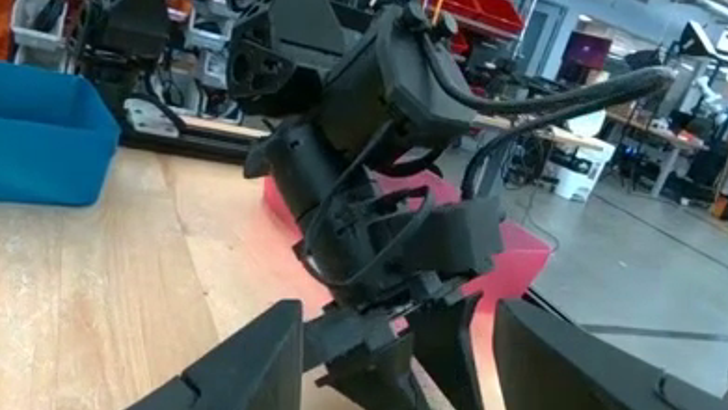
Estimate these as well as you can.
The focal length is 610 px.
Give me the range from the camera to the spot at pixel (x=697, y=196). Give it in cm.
about 537.7cm
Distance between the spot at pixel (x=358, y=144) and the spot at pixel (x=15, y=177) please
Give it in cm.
about 29.3cm
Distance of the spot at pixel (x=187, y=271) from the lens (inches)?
about 17.4in
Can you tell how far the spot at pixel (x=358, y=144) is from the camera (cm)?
about 33.3cm
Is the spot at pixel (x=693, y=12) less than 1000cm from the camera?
yes
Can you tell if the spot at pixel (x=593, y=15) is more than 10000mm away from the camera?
no
